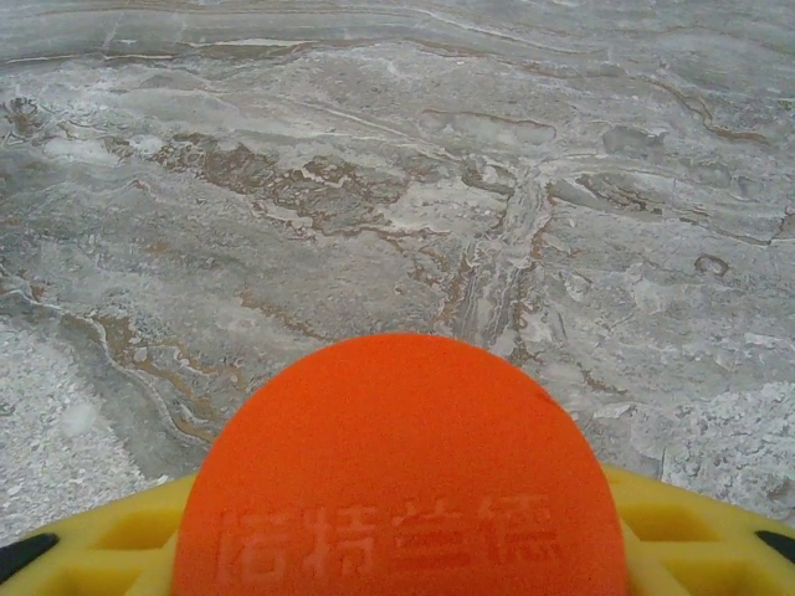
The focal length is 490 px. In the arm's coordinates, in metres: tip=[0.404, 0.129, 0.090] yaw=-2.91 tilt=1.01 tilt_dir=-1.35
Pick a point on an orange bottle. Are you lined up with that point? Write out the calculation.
Orange bottle: pixel (398, 472)
Going straight down, the gripper lands at: (404, 482)
Error right in the image ~ -0.001 m
Error up in the image ~ -0.007 m, ignoring height (the point only appears above the landing spot because of the viewpoint)
Image right, in the arm's axes = (cos(yaw), sin(yaw)) = (cos(-2.91), sin(-2.91)) = (-0.973, -0.230)
Image up, in the arm's axes = (-sin(yaw), cos(yaw)) = (0.230, -0.973)
Move = error right * image right + error up * image up = -0.001 * (-0.973, -0.230) + (-0.007) * (0.230, -0.973) = (-0.001, 0.007) m
Target = tip + move = (0.404, 0.129) + (-0.001, 0.007) = (0.403, 0.136) m
Length of the move = sqrt((-0.001)**2 + 0.007**2) = 0.007 m
Lined up (within 0.02 m)? 0.007 < 0.02, so yes
